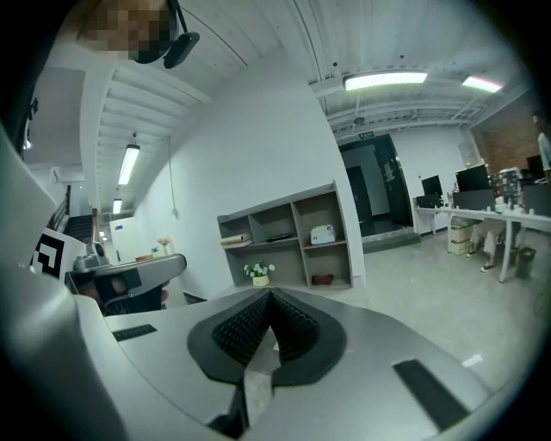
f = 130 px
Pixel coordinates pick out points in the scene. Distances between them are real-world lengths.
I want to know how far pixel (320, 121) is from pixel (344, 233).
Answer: 714 mm
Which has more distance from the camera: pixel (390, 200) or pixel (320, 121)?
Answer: pixel (390, 200)
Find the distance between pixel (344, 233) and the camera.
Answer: 624 mm
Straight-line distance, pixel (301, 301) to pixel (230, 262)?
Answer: 1008 mm
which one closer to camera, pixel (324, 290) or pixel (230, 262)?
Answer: pixel (324, 290)
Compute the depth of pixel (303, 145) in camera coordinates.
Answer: 753 mm
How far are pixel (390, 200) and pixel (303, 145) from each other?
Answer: 3562 mm
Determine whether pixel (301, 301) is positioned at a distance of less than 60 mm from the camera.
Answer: no
